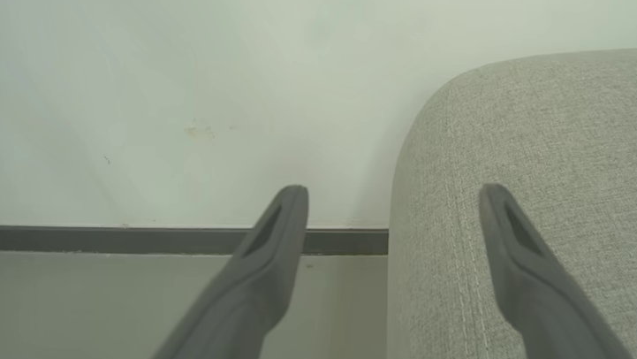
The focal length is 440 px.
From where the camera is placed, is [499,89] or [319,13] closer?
[499,89]

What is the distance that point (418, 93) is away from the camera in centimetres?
43.5

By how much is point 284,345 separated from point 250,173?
21.3 cm

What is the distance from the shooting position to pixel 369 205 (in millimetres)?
551

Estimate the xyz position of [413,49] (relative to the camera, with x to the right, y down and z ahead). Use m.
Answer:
(0.089, -0.124, 0.406)

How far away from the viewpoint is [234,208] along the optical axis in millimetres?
601

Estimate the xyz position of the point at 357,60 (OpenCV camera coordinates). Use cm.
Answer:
(3.7, -11.7, 42.7)

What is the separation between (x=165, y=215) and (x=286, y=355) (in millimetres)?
252

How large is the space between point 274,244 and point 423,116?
0.264m

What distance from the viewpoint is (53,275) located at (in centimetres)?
69.2

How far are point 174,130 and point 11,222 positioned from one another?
1.125 feet

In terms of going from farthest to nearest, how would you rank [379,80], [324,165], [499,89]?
[324,165], [379,80], [499,89]

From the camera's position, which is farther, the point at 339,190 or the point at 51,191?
the point at 51,191

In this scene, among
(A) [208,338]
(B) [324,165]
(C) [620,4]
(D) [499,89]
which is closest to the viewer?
(A) [208,338]

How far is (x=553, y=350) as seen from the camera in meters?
0.064

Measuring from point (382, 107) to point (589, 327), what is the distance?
404 mm

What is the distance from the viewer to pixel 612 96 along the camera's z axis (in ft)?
0.747

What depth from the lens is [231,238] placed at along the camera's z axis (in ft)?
2.065

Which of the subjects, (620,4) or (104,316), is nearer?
(620,4)

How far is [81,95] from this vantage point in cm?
52.8

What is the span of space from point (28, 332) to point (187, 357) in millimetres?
676

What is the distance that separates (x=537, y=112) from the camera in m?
0.239

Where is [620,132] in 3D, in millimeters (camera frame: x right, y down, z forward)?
(157, -26, 201)
